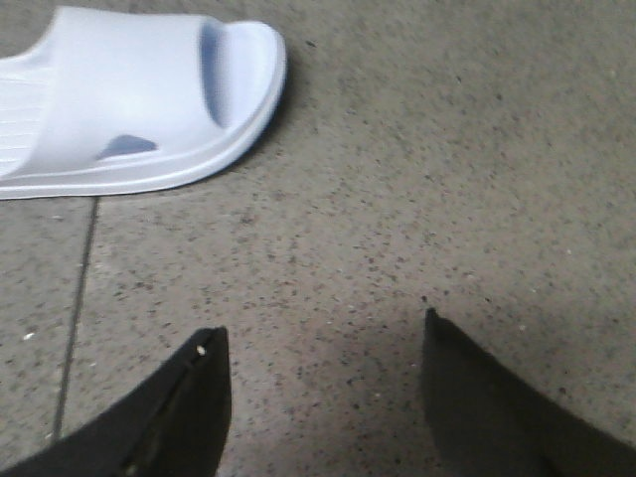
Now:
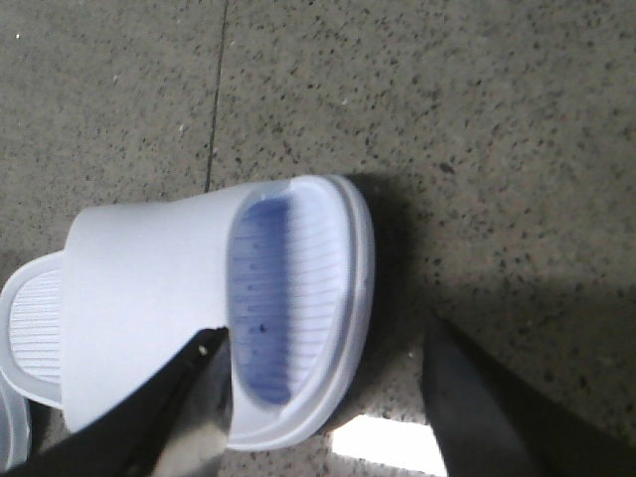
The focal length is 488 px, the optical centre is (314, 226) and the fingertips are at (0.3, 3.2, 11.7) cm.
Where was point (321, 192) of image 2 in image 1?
[253, 32]
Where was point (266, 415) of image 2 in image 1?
[217, 130]
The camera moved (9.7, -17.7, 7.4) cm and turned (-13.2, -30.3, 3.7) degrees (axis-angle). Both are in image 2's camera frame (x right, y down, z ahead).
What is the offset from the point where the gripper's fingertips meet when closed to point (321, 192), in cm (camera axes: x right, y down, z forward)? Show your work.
In image 1: (253, 32)
Lens distortion: small
With the camera's turn undone = (253, 32) rotated by (13.2, 30.3, -3.7) degrees = (514, -143)
Shift in y = -143 - 192 = -335 px
Pixels from centre = -143 - 226 = -369 px
Depth = (focal length × move down - pixels from centre × move ahead) / shift = (488 × (-17.7) - (-369) × 7.4) / (-335) = (-8637.6 - (-2730.6)) / (-335) = -5907 / (-335) = 17.6 cm
Right of the camera = (x - centre x) × depth / focal length = (321 - 314) × 17.6 / 488 = 0.3 cm
Down from the camera = (y - centre y) × depth / focal length = (192 - 226) × 17.6 / 488 = -1.2 cm
Offset = (right, down, depth) - fingertips = (0.3, -1.2, 17.6) - (0.3, 3.2, 11.7) = (0.0, -4.4, 5.9) cm
Between the fingers? no
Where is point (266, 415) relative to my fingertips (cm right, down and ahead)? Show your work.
In image 1: (217, 130)
Lens distortion: small
With the camera's turn undone = (217, 130) rotated by (13.2, 30.3, -3.7) degrees = (475, -5)
Shift in y = -5 - 415 = -420 px
Pixels from centre = -5 - 226 = -231 px
Depth = (focal length × move down - pixels from centre × move ahead) / shift = (488 × (-17.7) - (-231) × 7.4) / (-420) = (-8637.6 - (-1709.4)) / (-420) = -6928.2 / (-420) = 16.5 cm
Right of the camera = (x - centre x) × depth / focal length = (266 - 314) × 16.5 / 488 = -1.6 cm
Down from the camera = (y - centre y) × depth / focal length = (415 - 226) × 16.5 / 488 = 6.4 cm
Offset = (right, down, depth) - fingertips = (-1.6, 6.4, 16.5) - (0.3, 3.2, 11.7) = (-1.9, 3.2, 4.8) cm
Between the fingers? no
